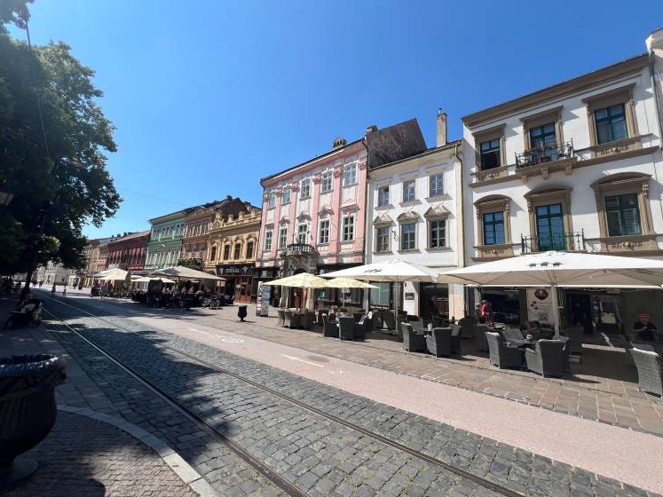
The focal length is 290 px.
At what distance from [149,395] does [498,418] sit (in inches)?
233

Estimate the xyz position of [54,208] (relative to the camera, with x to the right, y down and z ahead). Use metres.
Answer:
(-17.24, -2.52, 18.21)

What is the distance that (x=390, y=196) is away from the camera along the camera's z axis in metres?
21.1

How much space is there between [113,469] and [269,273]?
25.4m

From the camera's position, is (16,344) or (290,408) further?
(16,344)

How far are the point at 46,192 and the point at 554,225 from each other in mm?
22849

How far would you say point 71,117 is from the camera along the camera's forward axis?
16.5m

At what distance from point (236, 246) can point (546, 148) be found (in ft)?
95.0

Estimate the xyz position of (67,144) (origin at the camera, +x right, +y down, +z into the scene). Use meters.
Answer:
(-12.44, -4.93, 13.81)

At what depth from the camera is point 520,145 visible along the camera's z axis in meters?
16.1

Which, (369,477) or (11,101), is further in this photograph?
(11,101)

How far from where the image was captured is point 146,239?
50340mm

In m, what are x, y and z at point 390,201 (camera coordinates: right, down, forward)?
(4.17, -3.33, 20.99)

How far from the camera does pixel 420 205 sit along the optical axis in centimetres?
1936

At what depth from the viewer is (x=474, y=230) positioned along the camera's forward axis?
660 inches

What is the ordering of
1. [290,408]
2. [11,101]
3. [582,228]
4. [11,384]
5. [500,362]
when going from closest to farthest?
1. [11,384]
2. [290,408]
3. [500,362]
4. [11,101]
5. [582,228]

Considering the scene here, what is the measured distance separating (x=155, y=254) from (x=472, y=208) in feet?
155

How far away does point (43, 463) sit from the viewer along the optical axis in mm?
2988

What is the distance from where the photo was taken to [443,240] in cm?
1799

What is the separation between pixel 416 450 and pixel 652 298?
15.1 metres

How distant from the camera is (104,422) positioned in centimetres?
401

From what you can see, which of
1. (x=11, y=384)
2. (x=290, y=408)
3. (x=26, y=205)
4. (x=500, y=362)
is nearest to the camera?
(x=11, y=384)

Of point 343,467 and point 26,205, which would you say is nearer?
point 343,467
